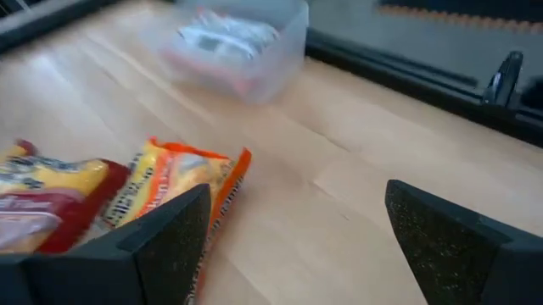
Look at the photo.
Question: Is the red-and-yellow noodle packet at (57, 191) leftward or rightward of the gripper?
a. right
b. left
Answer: b

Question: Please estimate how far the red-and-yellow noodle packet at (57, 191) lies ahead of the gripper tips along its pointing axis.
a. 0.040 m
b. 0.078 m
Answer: b

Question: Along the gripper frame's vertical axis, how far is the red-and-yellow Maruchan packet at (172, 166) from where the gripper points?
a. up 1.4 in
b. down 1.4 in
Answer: b

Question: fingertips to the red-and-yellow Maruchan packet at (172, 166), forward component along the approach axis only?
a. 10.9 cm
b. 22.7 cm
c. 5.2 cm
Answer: a

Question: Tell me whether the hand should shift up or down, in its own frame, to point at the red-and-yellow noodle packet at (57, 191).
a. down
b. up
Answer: a

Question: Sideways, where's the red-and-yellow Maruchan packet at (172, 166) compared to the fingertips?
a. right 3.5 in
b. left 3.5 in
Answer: b

